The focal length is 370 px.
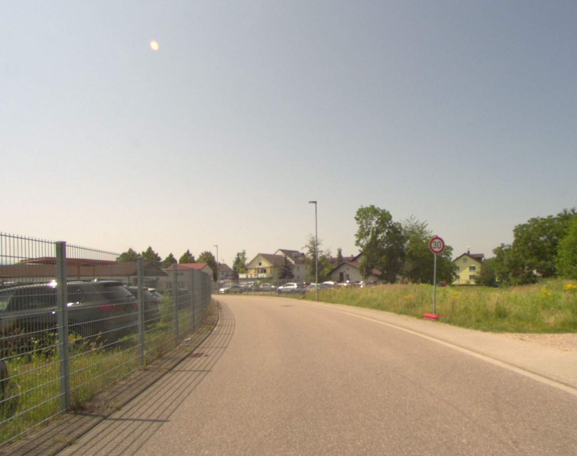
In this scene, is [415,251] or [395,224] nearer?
[415,251]

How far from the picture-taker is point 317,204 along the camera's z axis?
2882 cm

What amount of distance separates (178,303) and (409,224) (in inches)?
2589

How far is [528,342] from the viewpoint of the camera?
7.95m

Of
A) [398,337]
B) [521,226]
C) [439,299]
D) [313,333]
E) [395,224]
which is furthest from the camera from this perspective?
[395,224]

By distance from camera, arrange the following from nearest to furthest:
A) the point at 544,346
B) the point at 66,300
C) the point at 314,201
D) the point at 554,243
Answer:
the point at 66,300 < the point at 544,346 < the point at 314,201 < the point at 554,243

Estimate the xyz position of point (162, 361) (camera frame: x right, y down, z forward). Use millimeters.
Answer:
(-2765, 2950, 7965)

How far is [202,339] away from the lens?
1105 cm

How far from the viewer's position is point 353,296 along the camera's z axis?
73.0ft

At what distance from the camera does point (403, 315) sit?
14.5 metres

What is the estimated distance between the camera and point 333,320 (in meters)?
15.1

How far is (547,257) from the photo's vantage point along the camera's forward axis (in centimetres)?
5210

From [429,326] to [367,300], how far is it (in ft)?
27.5

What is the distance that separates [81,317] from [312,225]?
80.9 feet

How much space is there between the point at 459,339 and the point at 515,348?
1.61m

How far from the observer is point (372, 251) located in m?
70.4

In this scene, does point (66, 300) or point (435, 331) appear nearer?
point (66, 300)

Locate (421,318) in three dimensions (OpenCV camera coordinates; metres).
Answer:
(4.88, 3.30, 12.87)

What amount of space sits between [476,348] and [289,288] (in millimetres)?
30482

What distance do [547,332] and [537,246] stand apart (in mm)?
55857

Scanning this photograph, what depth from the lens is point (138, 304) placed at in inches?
273

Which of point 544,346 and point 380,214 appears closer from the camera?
point 544,346

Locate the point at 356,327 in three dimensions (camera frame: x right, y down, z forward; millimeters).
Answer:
(2415, 3502, 12564)
